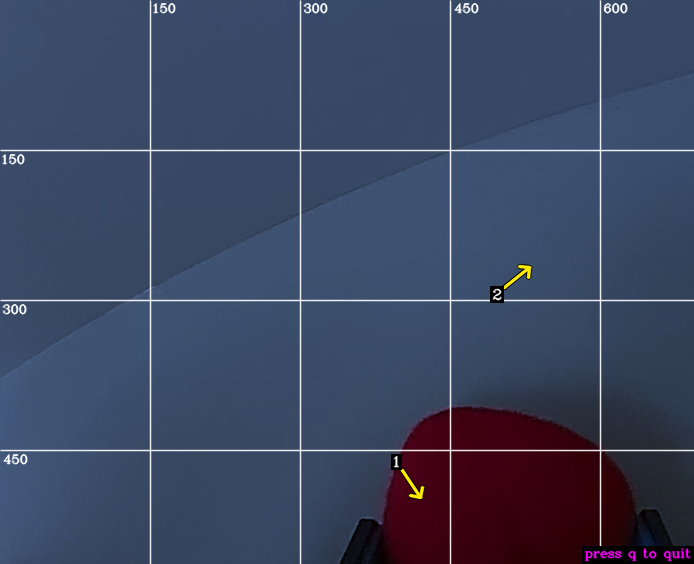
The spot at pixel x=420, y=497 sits 10.8 centimeters from the camera.
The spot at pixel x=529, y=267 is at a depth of 17.3 centimeters.
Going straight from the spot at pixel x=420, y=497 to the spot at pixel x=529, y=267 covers 8.7 centimeters.
